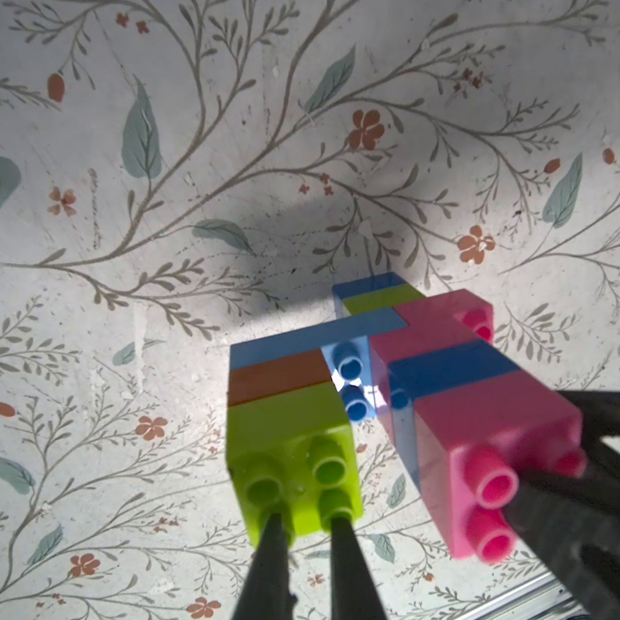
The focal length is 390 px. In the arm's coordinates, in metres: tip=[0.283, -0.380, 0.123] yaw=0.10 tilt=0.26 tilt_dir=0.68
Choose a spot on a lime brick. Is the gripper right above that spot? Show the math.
Lime brick: pixel (289, 427)
Where the gripper would land: (318, 526)
Offset right in the image ≈ -0.006 m
Offset up in the image ≈ 0.023 m
Image right, in the arm's axes = (cos(yaw), sin(yaw)) = (cos(0.10), sin(0.10)) = (0.995, 0.100)
Image up, in the arm's axes = (-sin(yaw), cos(yaw)) = (-0.100, 0.995)
Move = offset right × image right + offset up × image up = -0.006 × (0.995, 0.100) + 0.023 × (-0.100, 0.995) = (-0.008, 0.022) m
Goal = tip + move = (0.283, -0.380) + (-0.008, 0.022) = (0.275, -0.358) m
Length of the move = √((-0.008)² + 0.022²) = 0.023 m
Lined up (within 0.02 m)? 0.023 ≥ 0.02, so no
